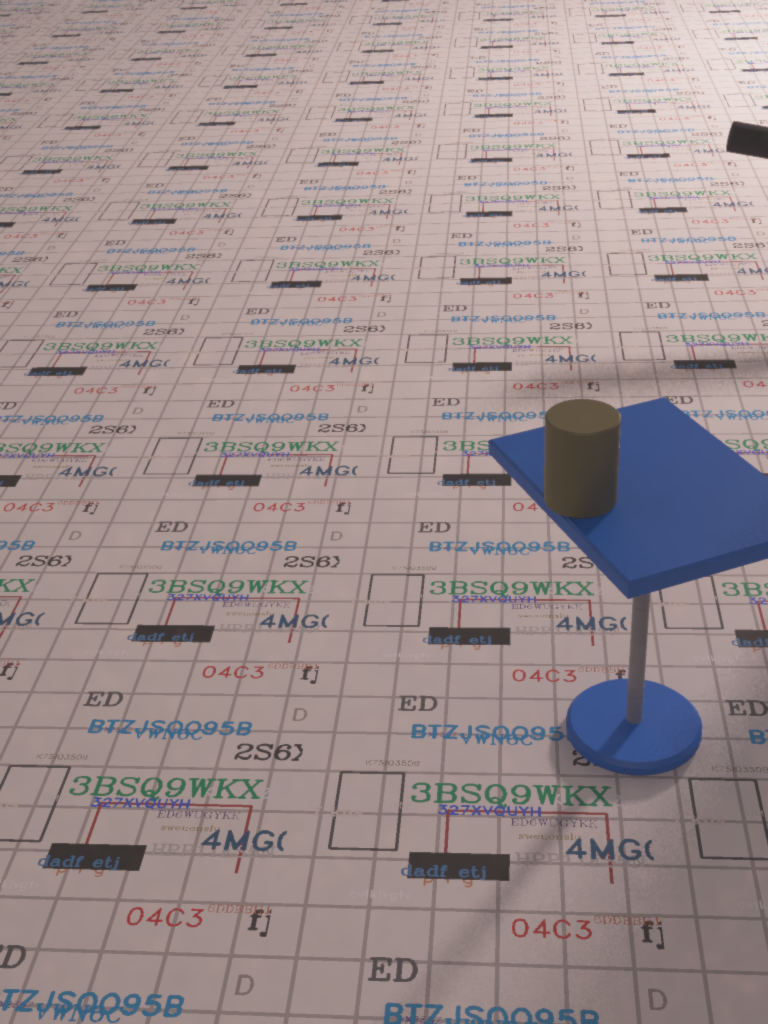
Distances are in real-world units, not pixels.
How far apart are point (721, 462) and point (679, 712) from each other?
126 millimetres

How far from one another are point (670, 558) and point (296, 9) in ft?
5.40

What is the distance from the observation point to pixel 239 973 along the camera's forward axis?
498mm

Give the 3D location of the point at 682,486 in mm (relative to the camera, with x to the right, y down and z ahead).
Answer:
(117, -10, 521)

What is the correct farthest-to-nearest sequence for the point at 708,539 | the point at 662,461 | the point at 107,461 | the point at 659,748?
the point at 107,461
the point at 659,748
the point at 662,461
the point at 708,539

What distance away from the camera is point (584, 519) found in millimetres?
504

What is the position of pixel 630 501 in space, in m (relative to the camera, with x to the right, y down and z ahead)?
(0.095, -0.004, 0.513)

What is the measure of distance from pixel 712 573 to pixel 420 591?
23.9cm

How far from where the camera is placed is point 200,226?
3.878ft

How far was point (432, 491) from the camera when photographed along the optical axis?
2.563ft

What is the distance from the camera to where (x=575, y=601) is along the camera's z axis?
68.3cm

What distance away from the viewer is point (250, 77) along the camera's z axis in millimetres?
1614

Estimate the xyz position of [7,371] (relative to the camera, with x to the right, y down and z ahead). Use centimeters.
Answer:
(-26.9, -10.1, 95.0)

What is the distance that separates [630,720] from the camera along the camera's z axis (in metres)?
0.59

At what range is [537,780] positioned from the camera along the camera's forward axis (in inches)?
22.64

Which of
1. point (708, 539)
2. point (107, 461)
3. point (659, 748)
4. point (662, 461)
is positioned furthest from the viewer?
point (107, 461)

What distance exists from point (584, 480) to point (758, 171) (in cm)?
83.7

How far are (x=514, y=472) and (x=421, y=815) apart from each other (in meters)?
0.15

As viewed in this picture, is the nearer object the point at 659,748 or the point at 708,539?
the point at 708,539

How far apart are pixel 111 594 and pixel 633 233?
23.77 inches

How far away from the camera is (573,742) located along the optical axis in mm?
587

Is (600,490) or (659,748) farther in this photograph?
(659,748)
